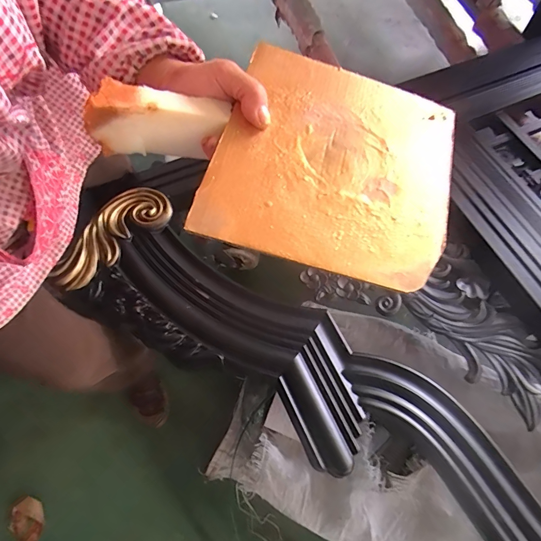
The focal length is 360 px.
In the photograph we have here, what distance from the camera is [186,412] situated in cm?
96.0

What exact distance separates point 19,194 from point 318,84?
33.7 centimetres

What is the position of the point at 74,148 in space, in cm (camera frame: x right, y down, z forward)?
(-30.1, -18.6, 55.7)

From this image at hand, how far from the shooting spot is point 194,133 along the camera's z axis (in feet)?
0.932

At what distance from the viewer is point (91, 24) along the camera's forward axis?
0.288m

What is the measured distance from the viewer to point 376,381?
2.247 feet

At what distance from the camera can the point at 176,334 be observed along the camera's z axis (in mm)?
710

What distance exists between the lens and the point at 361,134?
293mm

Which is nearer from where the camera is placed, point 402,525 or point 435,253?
point 435,253

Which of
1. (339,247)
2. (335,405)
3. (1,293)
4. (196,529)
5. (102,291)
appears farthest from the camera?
(196,529)

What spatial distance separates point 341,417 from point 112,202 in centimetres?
66.1

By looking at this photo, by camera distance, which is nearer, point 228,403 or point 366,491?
point 366,491

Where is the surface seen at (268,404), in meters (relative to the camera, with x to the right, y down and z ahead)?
(-0.006, 0.317, 0.862)

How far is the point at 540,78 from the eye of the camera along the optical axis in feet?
3.598

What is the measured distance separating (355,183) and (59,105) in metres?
0.460

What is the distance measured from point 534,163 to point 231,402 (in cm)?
99.2

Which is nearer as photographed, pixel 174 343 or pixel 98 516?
pixel 174 343

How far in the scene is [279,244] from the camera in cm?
25.4

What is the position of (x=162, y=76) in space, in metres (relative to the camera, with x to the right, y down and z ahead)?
(-0.086, -0.155, 0.291)

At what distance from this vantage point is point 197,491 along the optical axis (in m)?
0.907

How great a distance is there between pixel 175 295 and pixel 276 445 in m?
0.420

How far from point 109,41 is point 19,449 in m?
1.013

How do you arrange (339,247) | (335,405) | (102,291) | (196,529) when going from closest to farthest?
(339,247)
(335,405)
(102,291)
(196,529)
